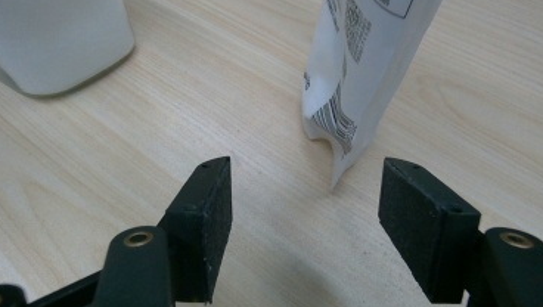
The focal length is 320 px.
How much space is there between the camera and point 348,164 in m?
0.14

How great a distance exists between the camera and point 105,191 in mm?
146

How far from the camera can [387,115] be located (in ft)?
0.60

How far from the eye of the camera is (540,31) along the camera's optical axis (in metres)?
0.24

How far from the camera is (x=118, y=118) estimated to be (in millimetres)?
170

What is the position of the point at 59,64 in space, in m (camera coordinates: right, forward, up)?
(-0.106, 0.163, 0.045)

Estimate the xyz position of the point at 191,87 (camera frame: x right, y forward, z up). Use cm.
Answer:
(-4.6, 18.6, 3.8)

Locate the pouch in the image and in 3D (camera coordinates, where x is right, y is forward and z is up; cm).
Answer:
(366, 65), at (3.0, 10.2, 2.8)

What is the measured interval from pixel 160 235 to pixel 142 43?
17.4 cm

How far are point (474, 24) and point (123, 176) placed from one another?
0.27m

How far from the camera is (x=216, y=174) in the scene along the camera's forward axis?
0.09 meters

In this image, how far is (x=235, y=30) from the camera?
0.22m

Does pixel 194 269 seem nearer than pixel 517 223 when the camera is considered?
Yes

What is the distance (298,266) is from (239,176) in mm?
50

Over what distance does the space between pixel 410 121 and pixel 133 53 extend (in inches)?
6.71

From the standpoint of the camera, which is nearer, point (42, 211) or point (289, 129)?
point (42, 211)

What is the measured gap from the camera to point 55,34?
15.3cm

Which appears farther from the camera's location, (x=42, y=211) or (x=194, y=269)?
(x=42, y=211)
